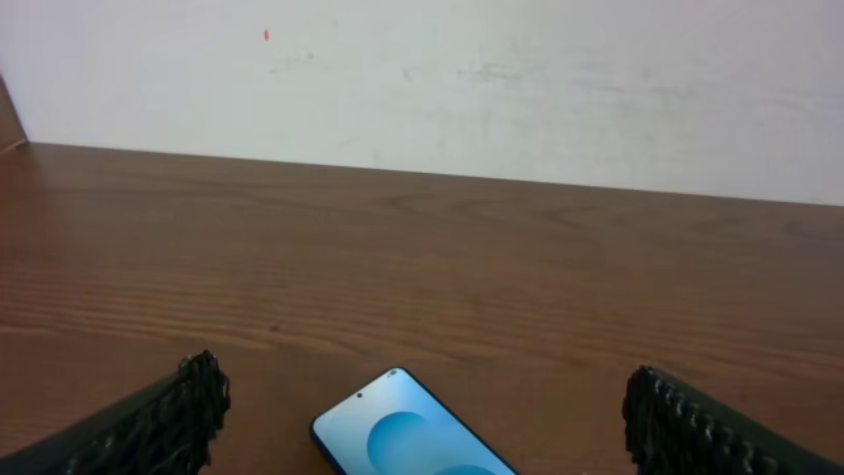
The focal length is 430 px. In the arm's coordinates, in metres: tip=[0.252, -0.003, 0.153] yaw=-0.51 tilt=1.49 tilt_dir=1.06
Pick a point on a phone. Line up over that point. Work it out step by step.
Phone: pixel (391, 433)
Spot straight below the gripper: below the image
Gap right in the image ≈ -0.008 m
Gap up in the image ≈ 0.095 m
Image right, in the arm's axes = (cos(yaw), sin(yaw)) = (cos(-0.51), sin(-0.51)) = (0.873, -0.488)
Image up, in the arm's axes = (-sin(yaw), cos(yaw)) = (0.488, 0.873)
Move = gap right × image right + gap up × image up = -0.008 × (0.873, -0.488) + 0.095 × (0.488, 0.873) = (0.039, 0.087) m
Goal = tip + move = (0.252, -0.003) + (0.039, 0.087) = (0.291, 0.084) m
Distance to move = √(0.039² + 0.087²) = 0.095 m
Lined up before moving (within 0.02 m)? 0.095 ≥ 0.02, so no
